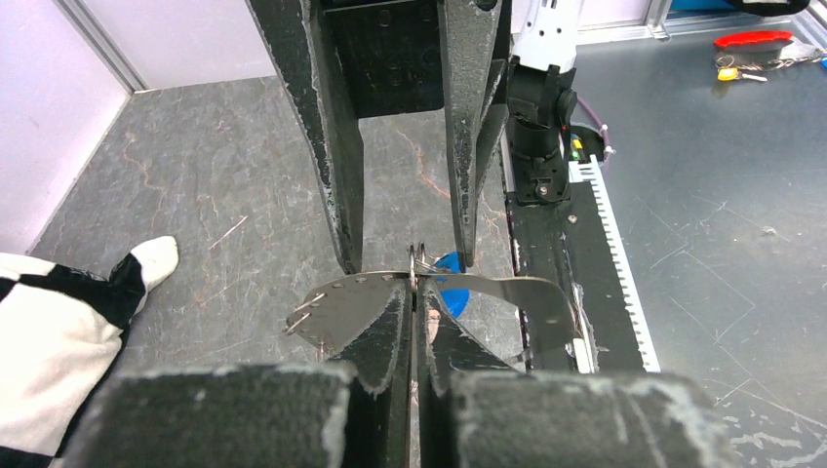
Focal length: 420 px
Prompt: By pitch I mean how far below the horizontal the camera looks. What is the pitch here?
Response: ~54 deg

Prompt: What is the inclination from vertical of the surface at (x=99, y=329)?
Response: ~5 deg

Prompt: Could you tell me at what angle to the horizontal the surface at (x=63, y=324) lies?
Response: ~71 deg

